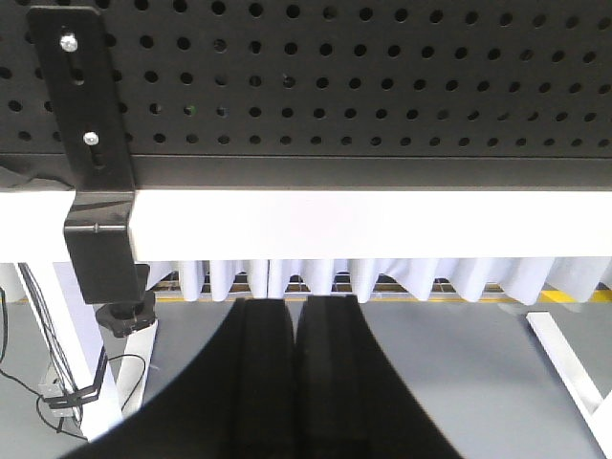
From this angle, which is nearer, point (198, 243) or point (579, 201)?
point (198, 243)

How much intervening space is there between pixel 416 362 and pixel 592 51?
1.077 meters

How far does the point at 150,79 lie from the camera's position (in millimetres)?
234

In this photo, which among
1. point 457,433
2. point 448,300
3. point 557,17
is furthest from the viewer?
point 448,300

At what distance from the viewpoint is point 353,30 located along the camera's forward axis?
8.78 inches

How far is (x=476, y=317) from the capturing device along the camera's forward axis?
4.336ft

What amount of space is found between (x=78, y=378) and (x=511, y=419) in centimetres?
92.8

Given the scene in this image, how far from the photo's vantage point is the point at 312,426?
2.73 inches

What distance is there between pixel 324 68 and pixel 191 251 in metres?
0.120

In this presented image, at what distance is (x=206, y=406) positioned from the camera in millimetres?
72

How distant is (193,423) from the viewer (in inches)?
2.68

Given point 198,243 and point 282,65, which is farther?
point 198,243

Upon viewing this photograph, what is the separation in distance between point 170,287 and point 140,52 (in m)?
1.162

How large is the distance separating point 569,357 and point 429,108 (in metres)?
1.216

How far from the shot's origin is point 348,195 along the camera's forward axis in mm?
272

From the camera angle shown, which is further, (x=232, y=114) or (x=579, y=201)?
(x=579, y=201)

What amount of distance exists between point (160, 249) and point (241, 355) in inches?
7.17

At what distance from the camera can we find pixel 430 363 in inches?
47.07

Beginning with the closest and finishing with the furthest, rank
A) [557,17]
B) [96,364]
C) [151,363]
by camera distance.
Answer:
1. [557,17]
2. [96,364]
3. [151,363]

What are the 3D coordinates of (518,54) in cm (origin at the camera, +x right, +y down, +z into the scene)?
(11.2, -7.7, 23.7)

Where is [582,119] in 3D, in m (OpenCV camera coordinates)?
(0.160, -0.050, 0.264)

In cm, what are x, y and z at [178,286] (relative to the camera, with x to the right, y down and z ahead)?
(-32.6, 21.7, 131.3)

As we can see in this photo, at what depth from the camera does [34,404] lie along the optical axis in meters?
1.042
